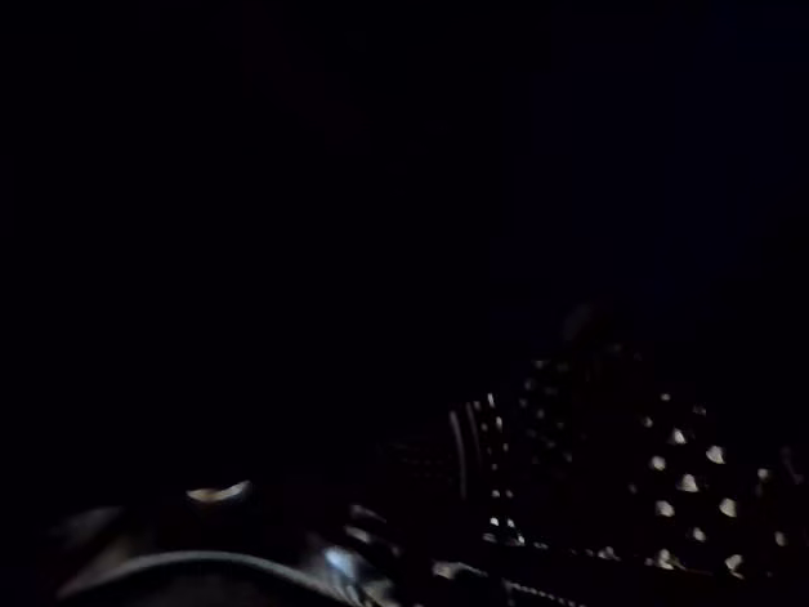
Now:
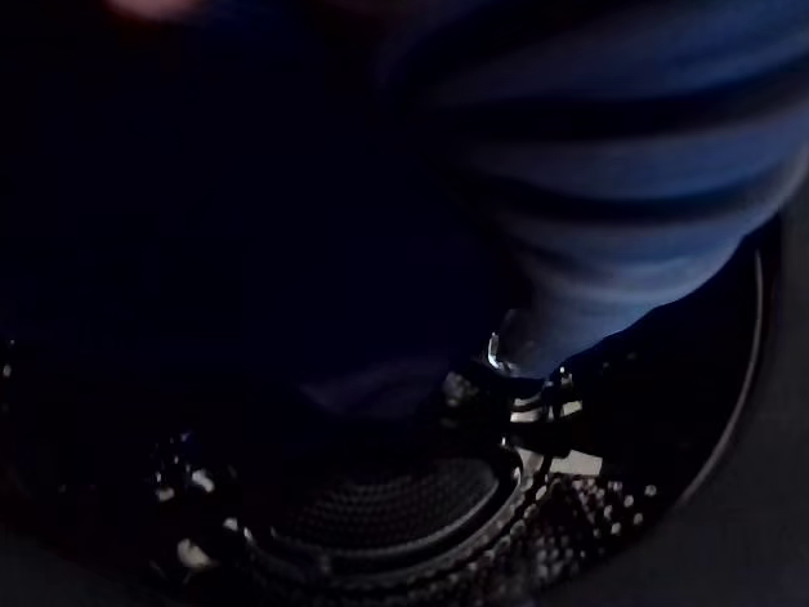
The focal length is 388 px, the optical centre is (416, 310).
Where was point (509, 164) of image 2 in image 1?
moved
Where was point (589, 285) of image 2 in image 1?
moved
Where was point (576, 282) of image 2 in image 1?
moved
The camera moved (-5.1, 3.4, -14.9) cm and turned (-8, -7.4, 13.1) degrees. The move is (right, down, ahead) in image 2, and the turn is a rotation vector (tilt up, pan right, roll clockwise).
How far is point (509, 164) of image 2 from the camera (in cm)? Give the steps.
Same point in image 1: it moved, so can't triangulate
Estimated depth: about 6.2 cm
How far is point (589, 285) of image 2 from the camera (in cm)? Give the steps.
Same point in image 1: it moved, so can't triangulate
Estimated depth: about 7.6 cm
